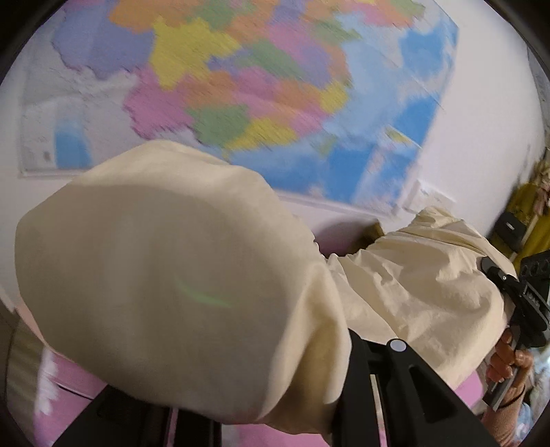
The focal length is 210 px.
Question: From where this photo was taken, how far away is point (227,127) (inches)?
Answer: 11.8

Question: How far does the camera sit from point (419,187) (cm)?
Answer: 46.1

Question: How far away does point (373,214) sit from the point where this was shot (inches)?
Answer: 18.9

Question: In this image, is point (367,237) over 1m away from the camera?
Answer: No

